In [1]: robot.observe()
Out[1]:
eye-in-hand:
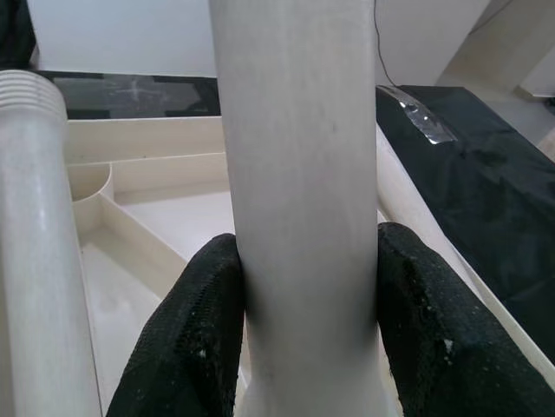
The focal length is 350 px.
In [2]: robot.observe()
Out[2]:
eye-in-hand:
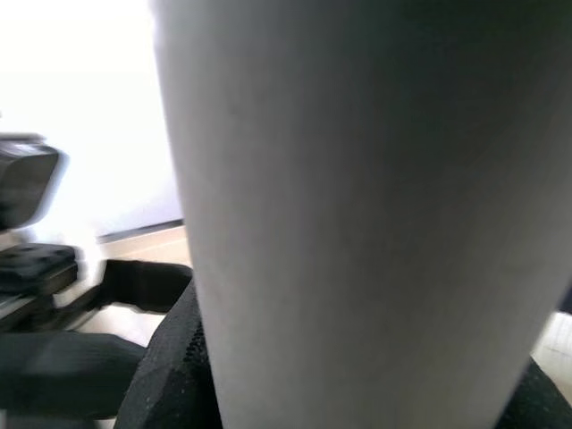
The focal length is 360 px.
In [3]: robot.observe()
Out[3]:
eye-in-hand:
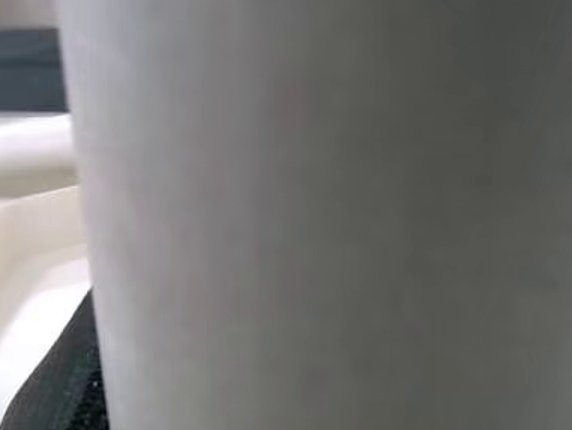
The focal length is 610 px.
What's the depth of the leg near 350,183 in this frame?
44 mm.
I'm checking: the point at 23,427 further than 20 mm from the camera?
Yep.
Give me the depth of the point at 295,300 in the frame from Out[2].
52 mm.
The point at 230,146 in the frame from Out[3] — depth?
44 mm.
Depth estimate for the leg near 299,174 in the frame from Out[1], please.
72 mm.
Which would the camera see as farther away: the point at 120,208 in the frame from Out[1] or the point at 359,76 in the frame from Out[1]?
The point at 120,208 in the frame from Out[1].
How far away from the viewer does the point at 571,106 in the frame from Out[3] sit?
43 mm.
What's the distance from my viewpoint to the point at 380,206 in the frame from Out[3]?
44 mm.
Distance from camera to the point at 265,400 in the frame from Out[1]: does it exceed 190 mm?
Nope.
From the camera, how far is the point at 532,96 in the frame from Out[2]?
40 mm.
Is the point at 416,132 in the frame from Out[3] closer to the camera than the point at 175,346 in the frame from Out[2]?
Yep.
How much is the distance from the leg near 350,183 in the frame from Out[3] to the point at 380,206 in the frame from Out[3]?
3 mm.
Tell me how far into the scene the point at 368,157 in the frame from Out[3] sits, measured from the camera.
43 mm.
